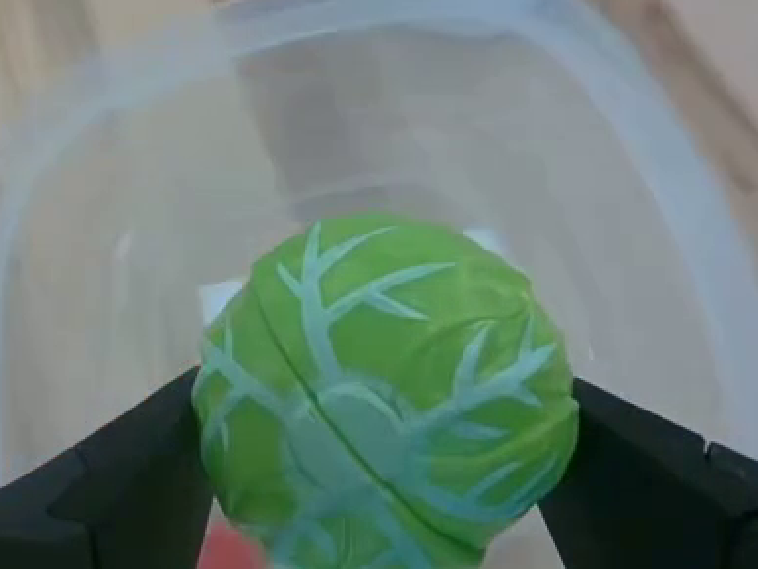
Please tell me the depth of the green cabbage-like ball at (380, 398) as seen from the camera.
Maybe 7.5 centimeters.
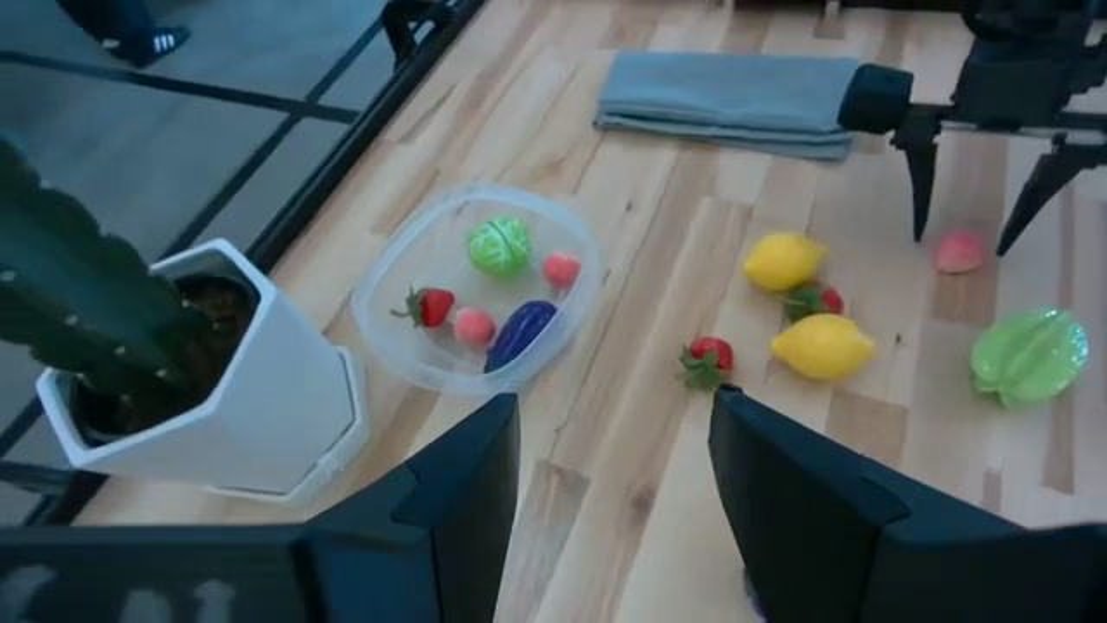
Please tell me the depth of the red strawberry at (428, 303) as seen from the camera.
Maybe 43.1 centimeters.
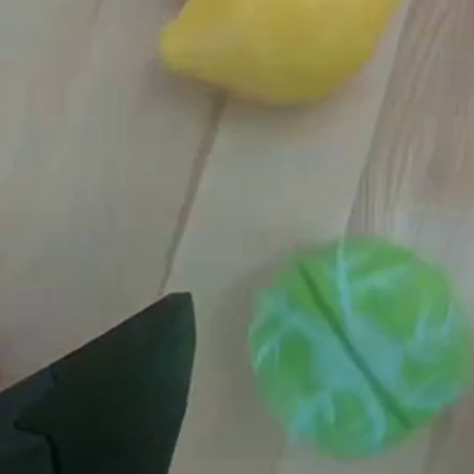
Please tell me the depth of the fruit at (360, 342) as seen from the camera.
Maybe 12.3 centimeters.
